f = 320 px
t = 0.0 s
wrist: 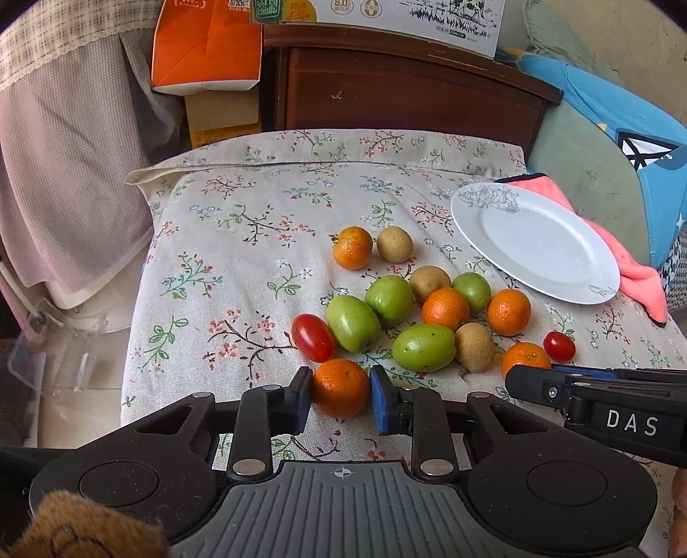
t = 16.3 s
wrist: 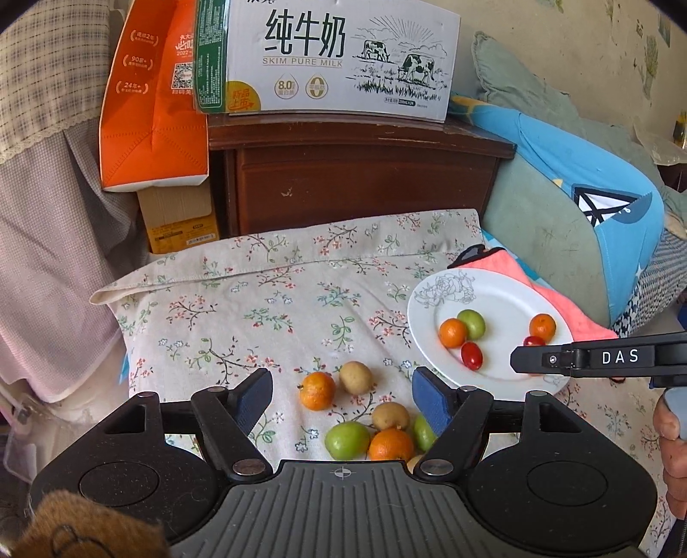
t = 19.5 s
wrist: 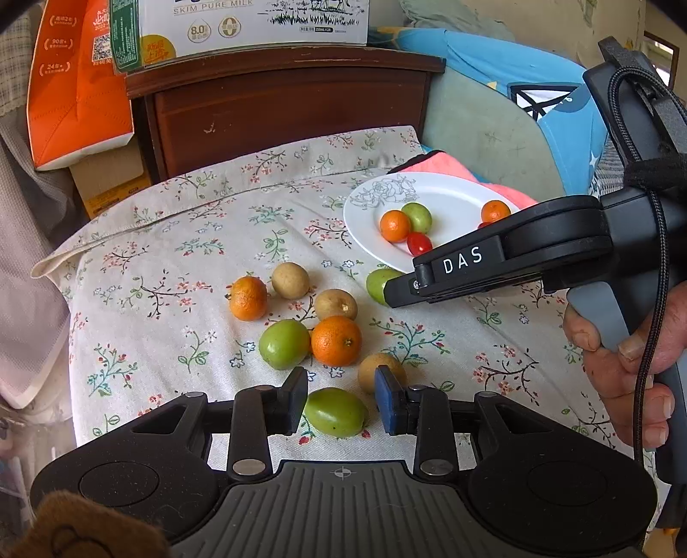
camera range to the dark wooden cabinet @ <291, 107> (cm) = 37.3
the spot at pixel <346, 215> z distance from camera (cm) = 30.3
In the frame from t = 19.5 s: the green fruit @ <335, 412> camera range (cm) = 15.3
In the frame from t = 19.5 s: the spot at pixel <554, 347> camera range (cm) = 21.4
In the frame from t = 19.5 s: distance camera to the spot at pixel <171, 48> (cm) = 26.3
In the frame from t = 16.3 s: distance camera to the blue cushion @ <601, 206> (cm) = 33.7
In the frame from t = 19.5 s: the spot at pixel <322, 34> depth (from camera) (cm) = 35.4
